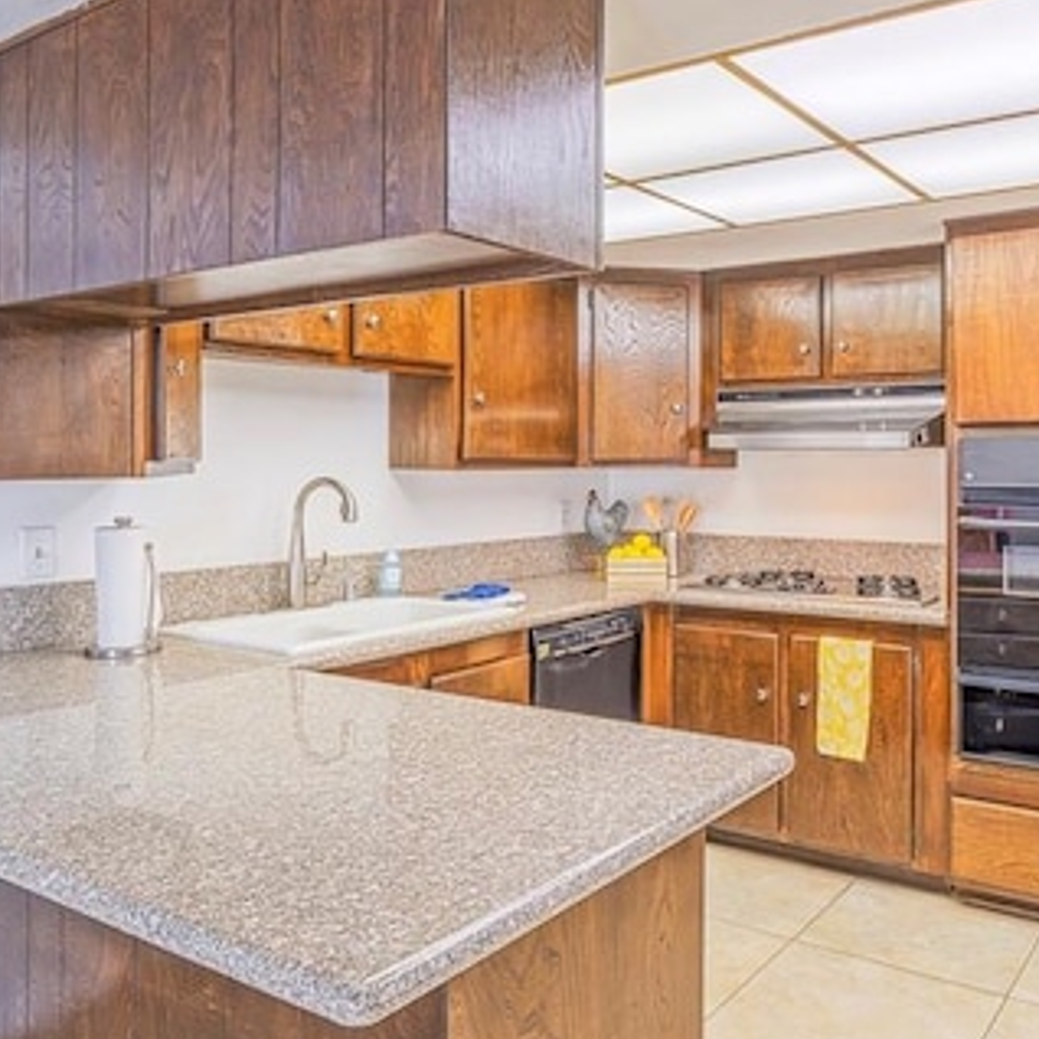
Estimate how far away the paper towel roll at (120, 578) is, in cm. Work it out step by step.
Opposite edges: (125, 516), (124, 657)
Real span ~ 32.3 cm
Apparent span = sqrt((125 - 124)**2 + (657 - 516)**2) = 141 px
Focal length ~ 1020 px
Depth = focal length * real span / apparent span = 1020 * 32.3 / 141 = 233.7 cm
